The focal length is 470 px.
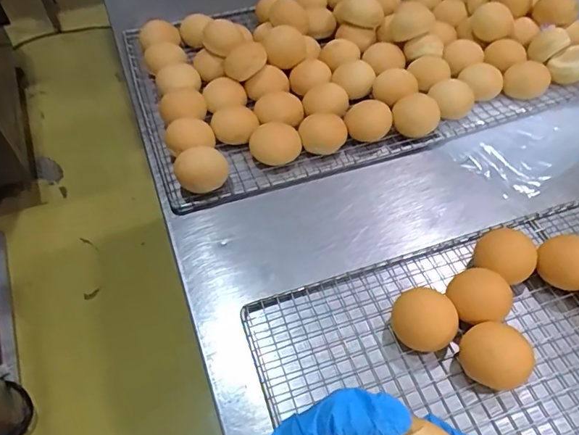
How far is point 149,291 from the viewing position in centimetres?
180.6

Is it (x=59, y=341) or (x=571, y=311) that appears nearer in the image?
(x=571, y=311)

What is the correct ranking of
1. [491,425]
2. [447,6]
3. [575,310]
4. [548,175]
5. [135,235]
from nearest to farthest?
[491,425], [575,310], [548,175], [447,6], [135,235]

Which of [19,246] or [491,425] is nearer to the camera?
[491,425]

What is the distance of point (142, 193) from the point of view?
192.1 cm

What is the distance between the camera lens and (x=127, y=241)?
5.576 feet

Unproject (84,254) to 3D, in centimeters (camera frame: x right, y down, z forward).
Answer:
(-75.4, 14.1, 177.7)

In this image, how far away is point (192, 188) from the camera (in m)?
0.715

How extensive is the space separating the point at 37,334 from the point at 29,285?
0.657 ft

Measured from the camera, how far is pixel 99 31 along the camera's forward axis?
2564mm

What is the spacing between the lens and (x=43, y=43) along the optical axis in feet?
8.360

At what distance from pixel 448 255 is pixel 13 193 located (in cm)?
179.2

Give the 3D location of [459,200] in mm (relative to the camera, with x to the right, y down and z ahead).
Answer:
(257, -25, 710)

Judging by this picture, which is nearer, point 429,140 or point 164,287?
point 429,140

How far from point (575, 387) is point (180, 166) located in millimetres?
593

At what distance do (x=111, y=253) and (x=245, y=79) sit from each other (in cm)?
110.4

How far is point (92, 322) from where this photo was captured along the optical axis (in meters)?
1.836

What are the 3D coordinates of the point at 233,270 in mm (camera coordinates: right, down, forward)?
(-75, 73, 644)

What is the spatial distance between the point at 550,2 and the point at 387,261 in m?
0.618

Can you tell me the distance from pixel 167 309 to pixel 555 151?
1493 mm

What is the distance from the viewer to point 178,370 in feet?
6.288

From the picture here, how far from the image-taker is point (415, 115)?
0.770 meters

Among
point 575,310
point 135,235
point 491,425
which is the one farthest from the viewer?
point 135,235
